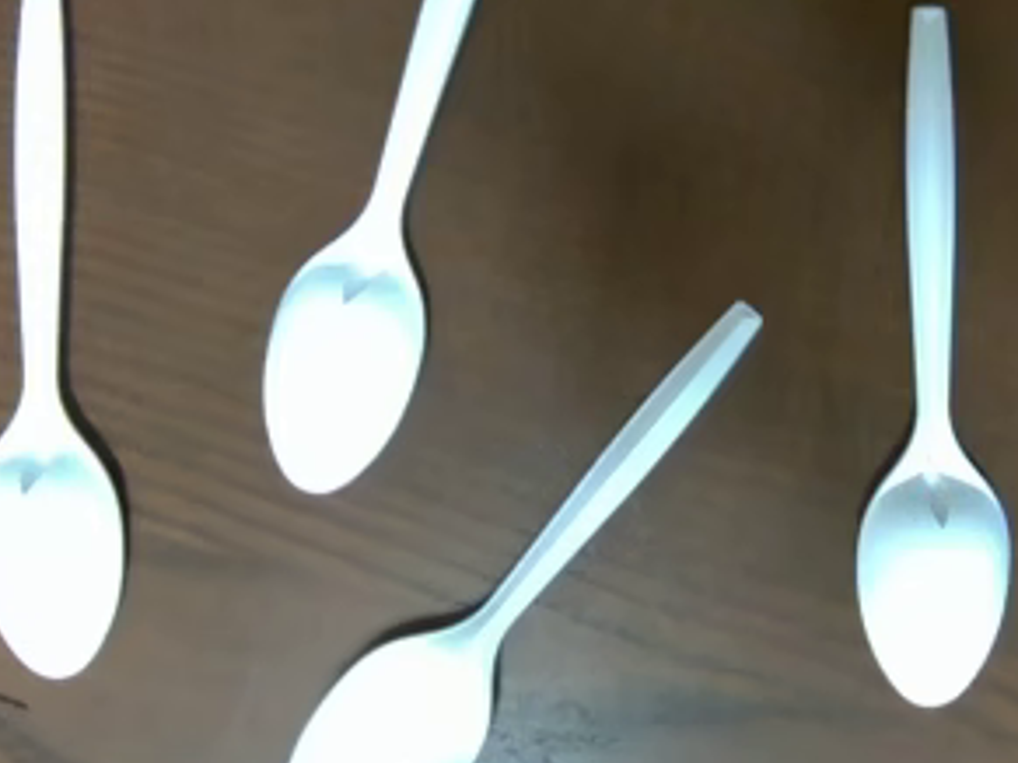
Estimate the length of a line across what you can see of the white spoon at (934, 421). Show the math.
True size: about 17.0 cm
Opposite edges: (934, 8), (934, 705)
Apparent size = 705 - 8 = 697 px
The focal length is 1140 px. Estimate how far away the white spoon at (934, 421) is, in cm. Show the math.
Depth = focal length * true size / apparent size = 1140 * 17.0 / 697 = 27.8 cm
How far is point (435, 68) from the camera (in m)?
0.27
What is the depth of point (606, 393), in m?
0.28
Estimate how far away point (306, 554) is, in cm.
28.1
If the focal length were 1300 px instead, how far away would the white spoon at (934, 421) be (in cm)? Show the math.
Depth = focal length * true size / apparent size = 1300 * 17.0 / 697 = 31.7 cm
